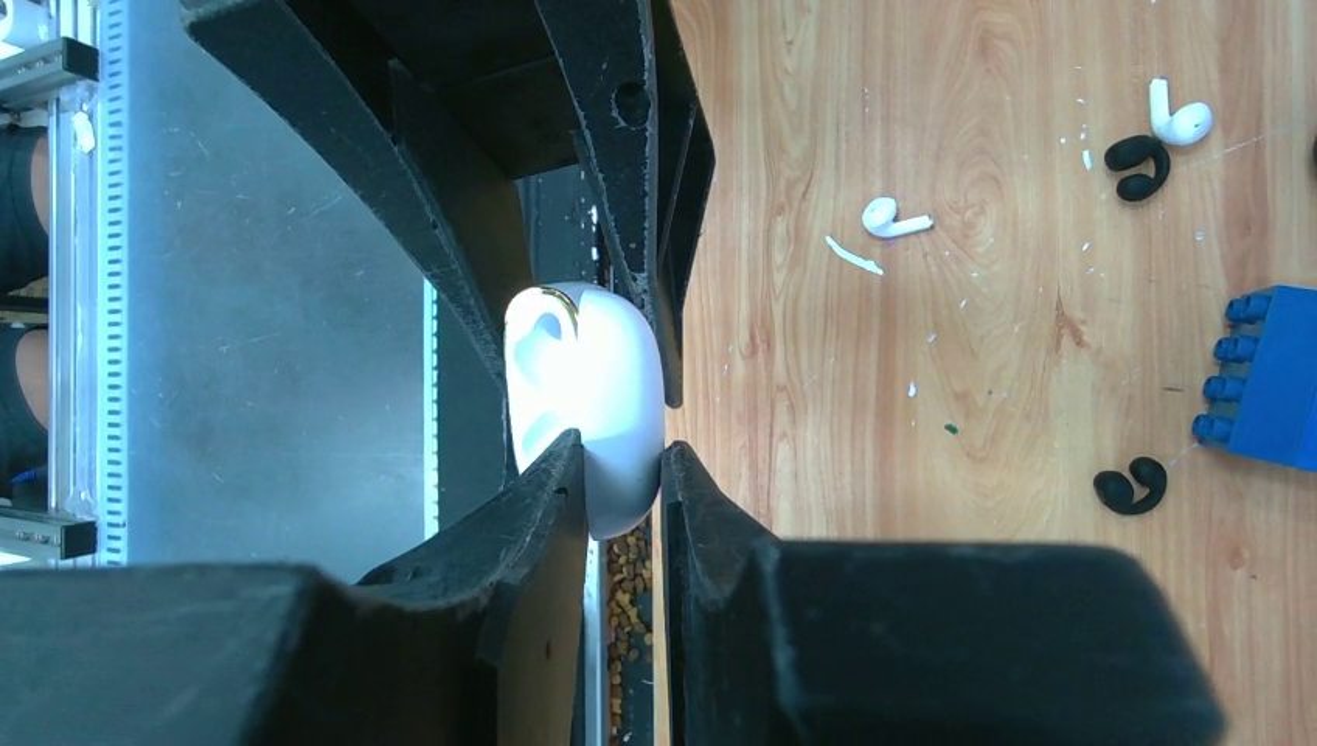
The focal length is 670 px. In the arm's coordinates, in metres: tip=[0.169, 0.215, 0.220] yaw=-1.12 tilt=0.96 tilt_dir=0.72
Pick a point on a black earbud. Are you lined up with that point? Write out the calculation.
Black earbud: at (1136, 148)
Spot straight below the gripper: (625, 449)
Gap right in the image ≈ 0.149 m
Gap up in the image ≈ 0.112 m
Image right, in the arm's axes = (cos(yaw), sin(yaw)) = (cos(-1.12), sin(-1.12)) = (0.436, -0.900)
Image up, in the arm's axes = (-sin(yaw), cos(yaw)) = (0.900, 0.436)
Move = gap right · image right + gap up · image up = 0.149 · (0.436, -0.900) + 0.112 · (0.900, 0.436) = (0.166, -0.085) m
Goal = tip + move = (0.169, 0.215) + (0.166, -0.085) = (0.335, 0.130) m
Distance to move = √(0.166² + (-0.085)²) = 0.186 m
Lined up (within 0.02 m)? 0.186 ≥ 0.02, so no
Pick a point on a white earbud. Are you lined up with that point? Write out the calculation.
White earbud: at (1182, 128)
Spot straight below the gripper: (625, 449)
Gap right in the image ≈ 0.165 m
Gap up in the image ≈ 0.118 m
Image right, in the arm's axes = (cos(yaw), sin(yaw)) = (cos(-1.12), sin(-1.12)) = (0.436, -0.900)
Image up, in the arm's axes = (-sin(yaw), cos(yaw)) = (0.900, 0.436)
Move = gap right · image right + gap up · image up = 0.165 · (0.436, -0.900) + 0.118 · (0.900, 0.436) = (0.178, -0.097) m
Goal = tip + move = (0.169, 0.215) + (0.178, -0.097) = (0.347, 0.118) m
Distance to move = √(0.178² + (-0.097)²) = 0.203 m
Lined up (within 0.02 m)? 0.203 ≥ 0.02, so no
